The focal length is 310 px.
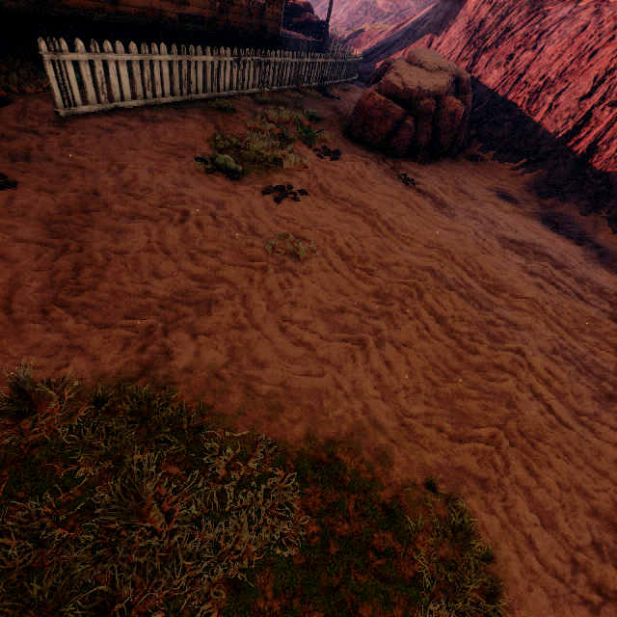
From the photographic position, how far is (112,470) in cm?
188

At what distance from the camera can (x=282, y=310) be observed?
10.4 feet

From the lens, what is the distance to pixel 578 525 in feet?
7.59

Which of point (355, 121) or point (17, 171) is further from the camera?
point (355, 121)

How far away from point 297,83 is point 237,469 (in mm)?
12153

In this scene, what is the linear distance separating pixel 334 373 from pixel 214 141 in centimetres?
519

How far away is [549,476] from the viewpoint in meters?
2.53

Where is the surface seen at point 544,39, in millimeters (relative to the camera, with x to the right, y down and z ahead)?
(8047, -9198, 10531)

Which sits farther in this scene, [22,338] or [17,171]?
[17,171]

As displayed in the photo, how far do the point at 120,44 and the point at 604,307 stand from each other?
9.18 m

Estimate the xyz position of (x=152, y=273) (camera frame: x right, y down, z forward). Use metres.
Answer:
(-1.58, -0.36, 3.13)

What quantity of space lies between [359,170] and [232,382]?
5.65 metres

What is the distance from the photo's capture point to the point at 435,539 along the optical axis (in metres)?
1.95

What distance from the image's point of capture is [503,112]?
10195mm

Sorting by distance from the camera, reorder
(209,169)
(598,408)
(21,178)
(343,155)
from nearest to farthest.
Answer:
(598,408) < (21,178) < (209,169) < (343,155)

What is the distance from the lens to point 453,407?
9.28 ft

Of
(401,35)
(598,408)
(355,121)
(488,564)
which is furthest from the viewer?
(401,35)

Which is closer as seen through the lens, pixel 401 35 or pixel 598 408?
pixel 598 408

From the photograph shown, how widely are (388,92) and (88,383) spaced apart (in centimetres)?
836

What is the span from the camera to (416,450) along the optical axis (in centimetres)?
243

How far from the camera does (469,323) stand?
3.73m

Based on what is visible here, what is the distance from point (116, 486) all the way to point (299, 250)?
3003 millimetres

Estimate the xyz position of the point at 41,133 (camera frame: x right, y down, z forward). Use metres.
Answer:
(-4.02, -2.64, 4.66)
